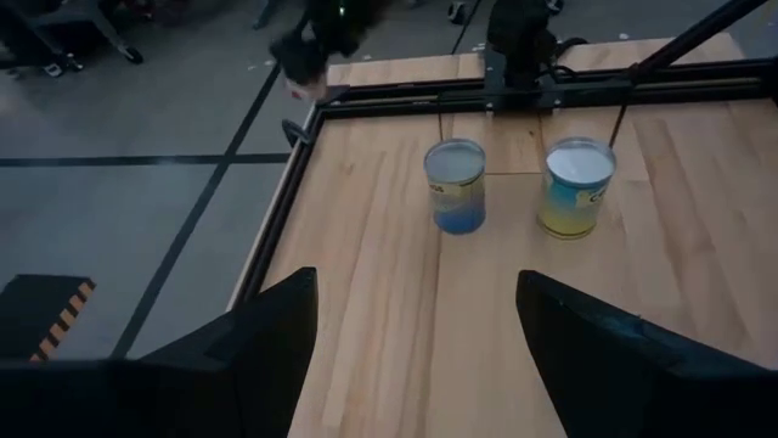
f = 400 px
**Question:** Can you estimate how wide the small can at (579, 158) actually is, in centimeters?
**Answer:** Somewhere near 6.0 centimeters.

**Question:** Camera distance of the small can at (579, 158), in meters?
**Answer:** Depth: 0.413 meters.

